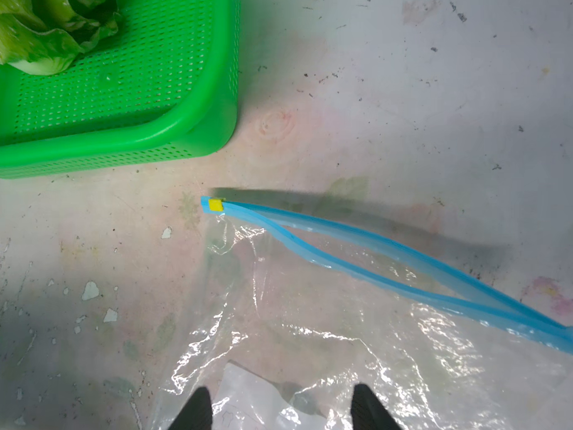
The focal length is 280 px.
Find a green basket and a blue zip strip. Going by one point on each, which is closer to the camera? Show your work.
Green basket: pixel (142, 102), depth: about 29.7 cm
Blue zip strip: pixel (497, 310), depth: about 19.5 cm
Comparison: 19.5 < 29.7
Answer: blue zip strip
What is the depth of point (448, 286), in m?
0.204
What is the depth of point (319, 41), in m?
0.259
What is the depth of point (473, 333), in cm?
19.7
